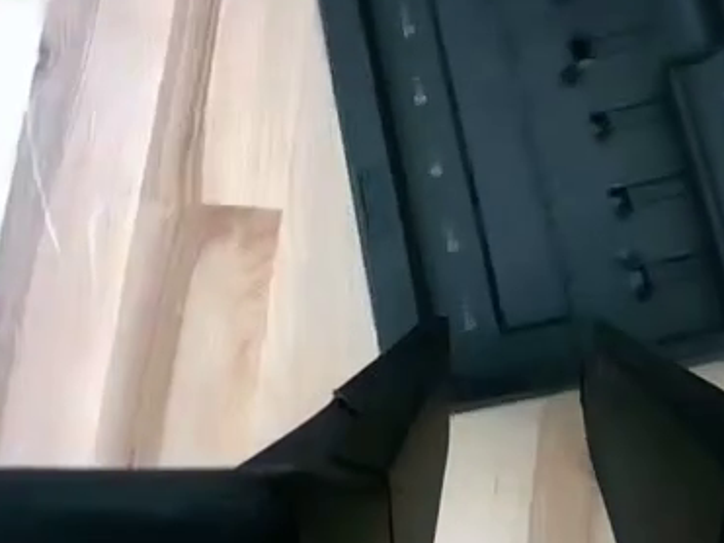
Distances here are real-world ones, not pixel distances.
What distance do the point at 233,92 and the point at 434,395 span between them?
120 millimetres

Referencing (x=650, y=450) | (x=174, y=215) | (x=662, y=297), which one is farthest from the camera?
(x=174, y=215)

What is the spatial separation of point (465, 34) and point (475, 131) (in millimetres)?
24

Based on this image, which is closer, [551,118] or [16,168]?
[551,118]

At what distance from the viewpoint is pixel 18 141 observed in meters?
0.19

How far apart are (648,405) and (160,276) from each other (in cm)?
13.3

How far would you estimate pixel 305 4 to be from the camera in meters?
0.17

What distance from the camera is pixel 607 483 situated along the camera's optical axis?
0.09 metres

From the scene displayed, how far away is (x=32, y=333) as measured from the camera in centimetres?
18.4

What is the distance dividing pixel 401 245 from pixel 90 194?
0.310 feet

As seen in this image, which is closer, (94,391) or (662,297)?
(662,297)

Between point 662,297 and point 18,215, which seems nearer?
point 662,297

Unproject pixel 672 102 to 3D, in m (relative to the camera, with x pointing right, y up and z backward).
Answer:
(0.067, 0.036, -0.128)

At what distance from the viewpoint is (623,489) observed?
0.08 meters

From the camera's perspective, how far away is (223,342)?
0.16 meters

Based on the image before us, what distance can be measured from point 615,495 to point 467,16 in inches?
4.29

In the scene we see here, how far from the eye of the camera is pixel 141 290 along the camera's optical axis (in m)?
0.17

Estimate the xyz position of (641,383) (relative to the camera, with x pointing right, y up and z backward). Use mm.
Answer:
(35, -14, -77)

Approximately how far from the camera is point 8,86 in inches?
7.81

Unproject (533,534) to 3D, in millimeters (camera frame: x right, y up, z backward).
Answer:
(37, -57, -134)

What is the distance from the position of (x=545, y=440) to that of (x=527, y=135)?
67 millimetres

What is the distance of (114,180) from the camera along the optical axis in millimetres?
182

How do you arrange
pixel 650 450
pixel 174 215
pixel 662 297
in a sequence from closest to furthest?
pixel 650 450 → pixel 662 297 → pixel 174 215
